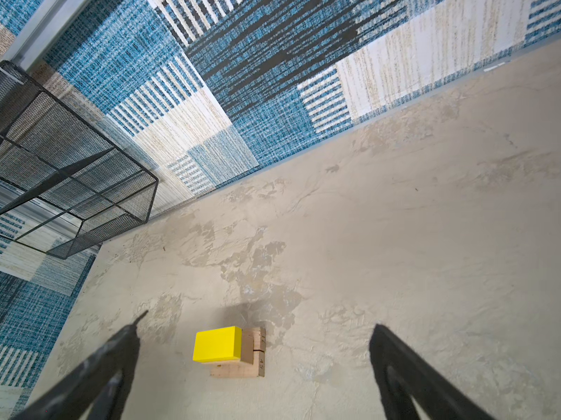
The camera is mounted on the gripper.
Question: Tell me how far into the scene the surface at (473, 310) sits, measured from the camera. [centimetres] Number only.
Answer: 24.8

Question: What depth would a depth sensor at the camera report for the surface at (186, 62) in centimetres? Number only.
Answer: 38.7

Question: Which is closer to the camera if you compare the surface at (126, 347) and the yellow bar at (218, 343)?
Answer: surface at (126, 347)

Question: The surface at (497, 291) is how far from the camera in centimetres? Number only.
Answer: 24.9

